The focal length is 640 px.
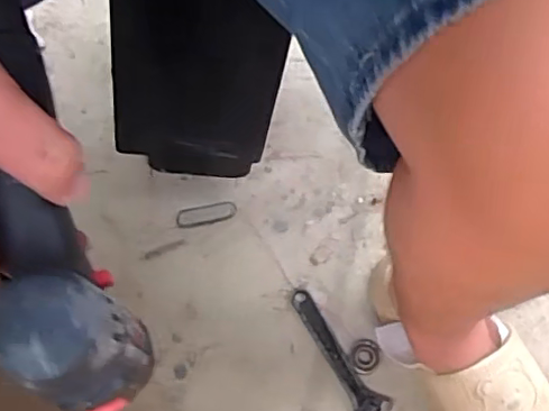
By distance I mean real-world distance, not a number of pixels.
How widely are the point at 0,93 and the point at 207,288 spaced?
0.492 meters

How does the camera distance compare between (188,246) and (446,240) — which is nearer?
(446,240)

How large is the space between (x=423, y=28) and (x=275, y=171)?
54.6 centimetres

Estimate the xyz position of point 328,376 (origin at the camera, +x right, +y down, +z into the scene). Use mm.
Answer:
(58, 185, 679)

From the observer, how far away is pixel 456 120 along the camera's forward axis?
24.7 cm

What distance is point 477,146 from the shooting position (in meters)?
0.242

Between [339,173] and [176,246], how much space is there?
0.222 metres

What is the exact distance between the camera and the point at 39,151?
0.799 ft

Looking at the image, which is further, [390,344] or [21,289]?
[390,344]

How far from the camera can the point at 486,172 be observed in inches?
9.57

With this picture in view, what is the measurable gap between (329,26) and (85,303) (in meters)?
0.185

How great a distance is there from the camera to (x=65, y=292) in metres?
0.236

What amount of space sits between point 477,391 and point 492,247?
37.8cm

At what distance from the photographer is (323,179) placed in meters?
0.793

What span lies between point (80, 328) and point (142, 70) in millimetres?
386

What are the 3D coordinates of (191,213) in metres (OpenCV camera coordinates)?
(-0.098, 0.010, 0.761)

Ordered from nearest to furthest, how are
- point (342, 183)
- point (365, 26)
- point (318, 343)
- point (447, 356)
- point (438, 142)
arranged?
point (438, 142) < point (365, 26) < point (447, 356) < point (318, 343) < point (342, 183)

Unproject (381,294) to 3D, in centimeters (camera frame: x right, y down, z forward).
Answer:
(12.0, 10.0, 70.4)

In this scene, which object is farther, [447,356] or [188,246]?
[188,246]

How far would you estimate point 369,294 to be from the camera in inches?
28.08

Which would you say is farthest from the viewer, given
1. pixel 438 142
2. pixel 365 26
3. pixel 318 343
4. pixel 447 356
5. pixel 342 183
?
pixel 342 183

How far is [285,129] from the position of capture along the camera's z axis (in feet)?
2.710

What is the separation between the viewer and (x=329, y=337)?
0.689 m
